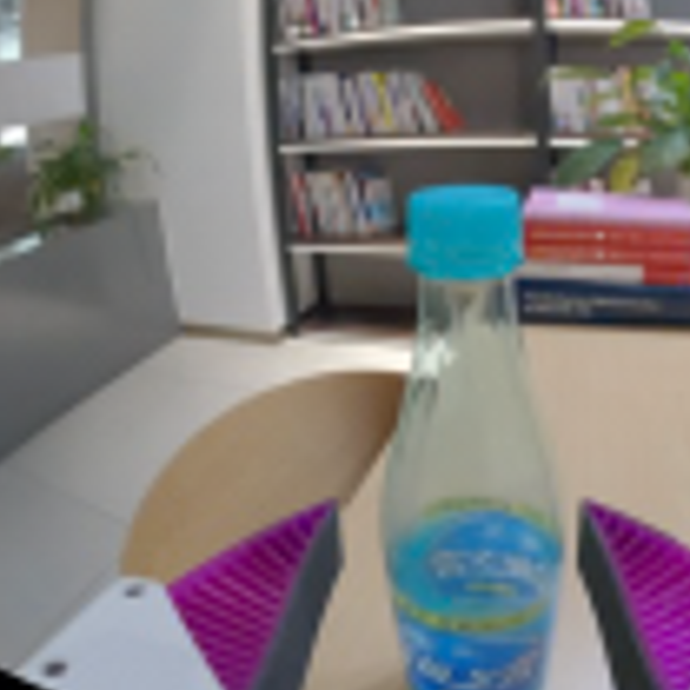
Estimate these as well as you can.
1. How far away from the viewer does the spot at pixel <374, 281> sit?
270.7cm.
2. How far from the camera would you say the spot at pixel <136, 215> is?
242.1cm.
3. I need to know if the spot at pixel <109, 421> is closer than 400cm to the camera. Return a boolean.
True
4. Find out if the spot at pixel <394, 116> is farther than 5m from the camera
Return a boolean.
False
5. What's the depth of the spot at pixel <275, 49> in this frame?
210.7cm.
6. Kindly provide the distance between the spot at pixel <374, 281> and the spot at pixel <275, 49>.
115.0cm.
